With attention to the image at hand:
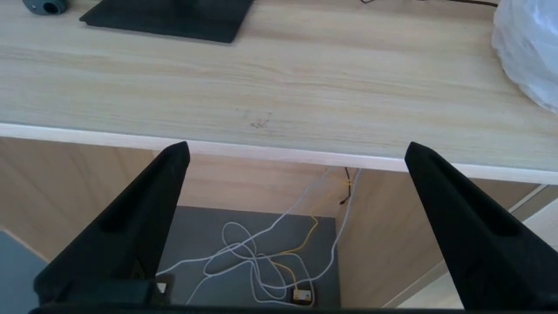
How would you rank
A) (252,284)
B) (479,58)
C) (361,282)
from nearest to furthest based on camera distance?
(479,58) < (361,282) < (252,284)

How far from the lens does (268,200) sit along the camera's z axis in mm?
1188

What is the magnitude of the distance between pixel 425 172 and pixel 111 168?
82.4 centimetres

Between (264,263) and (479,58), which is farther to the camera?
(264,263)

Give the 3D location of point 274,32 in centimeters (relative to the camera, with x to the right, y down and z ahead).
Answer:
(-1.6, -19.9, 43.4)

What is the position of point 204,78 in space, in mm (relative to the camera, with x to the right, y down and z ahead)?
(-97, -103, 347)

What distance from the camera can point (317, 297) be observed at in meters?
1.090

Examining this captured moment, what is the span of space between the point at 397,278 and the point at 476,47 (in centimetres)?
50.9

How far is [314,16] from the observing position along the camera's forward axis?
1.595ft

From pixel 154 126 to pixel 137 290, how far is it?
25.3 centimetres

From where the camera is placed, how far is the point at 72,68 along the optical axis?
0.339m

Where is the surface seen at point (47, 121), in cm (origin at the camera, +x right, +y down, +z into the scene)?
(-23.7, -4.2, 28.1)

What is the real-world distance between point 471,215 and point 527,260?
0.018 meters

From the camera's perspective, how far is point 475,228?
0.088 metres

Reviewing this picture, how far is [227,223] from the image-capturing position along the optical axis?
122.8cm

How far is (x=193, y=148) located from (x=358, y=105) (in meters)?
0.191

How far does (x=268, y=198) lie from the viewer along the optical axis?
1.177m

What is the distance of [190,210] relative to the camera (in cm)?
125.1

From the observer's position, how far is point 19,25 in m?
0.390

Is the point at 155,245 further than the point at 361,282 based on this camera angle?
No

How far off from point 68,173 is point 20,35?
322 millimetres

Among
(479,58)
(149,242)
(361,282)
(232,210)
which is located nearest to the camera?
(149,242)
